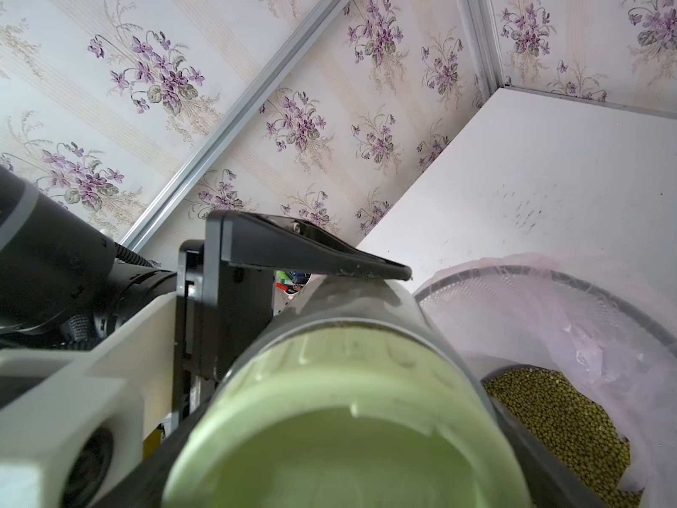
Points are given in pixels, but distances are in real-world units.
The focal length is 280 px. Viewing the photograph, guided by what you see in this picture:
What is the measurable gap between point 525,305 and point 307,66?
1.730ft

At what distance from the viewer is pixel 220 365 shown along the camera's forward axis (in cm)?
13.0

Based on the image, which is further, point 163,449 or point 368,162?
point 368,162

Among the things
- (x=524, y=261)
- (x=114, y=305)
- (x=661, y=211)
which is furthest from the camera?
(x=661, y=211)

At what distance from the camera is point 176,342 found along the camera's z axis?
134 mm

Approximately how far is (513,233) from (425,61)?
41.1 centimetres

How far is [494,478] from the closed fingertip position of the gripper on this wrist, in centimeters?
4.8

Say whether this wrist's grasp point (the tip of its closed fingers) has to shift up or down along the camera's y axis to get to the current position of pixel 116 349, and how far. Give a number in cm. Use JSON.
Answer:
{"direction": "up", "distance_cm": 2.2}

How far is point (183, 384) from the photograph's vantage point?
0.136m

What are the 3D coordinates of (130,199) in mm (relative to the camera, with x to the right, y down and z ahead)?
(-375, -92, 536)

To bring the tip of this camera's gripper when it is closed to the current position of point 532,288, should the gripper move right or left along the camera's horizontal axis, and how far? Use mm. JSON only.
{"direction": "right", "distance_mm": 149}

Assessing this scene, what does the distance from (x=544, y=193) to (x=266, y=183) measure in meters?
0.549

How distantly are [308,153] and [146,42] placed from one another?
0.305m

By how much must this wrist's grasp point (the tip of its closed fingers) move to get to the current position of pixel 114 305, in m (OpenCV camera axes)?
(-0.130, -0.024, 0.070)

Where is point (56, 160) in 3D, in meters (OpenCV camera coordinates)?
(-0.441, -0.138, 0.470)

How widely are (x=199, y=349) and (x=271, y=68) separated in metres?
0.502

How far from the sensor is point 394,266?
0.131m

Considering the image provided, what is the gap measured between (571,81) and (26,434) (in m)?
0.825

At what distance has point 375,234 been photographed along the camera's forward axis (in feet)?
2.360

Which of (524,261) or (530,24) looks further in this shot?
(530,24)

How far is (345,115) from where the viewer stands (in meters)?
0.619

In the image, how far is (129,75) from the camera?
452 mm

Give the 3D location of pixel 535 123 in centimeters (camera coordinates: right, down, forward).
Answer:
(41.9, -25.8, 58.1)

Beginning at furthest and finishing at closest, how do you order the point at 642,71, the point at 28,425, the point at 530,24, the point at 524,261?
the point at 530,24, the point at 642,71, the point at 524,261, the point at 28,425

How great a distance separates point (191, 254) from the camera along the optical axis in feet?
0.440

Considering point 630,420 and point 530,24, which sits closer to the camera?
point 630,420

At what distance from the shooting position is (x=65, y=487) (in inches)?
2.56
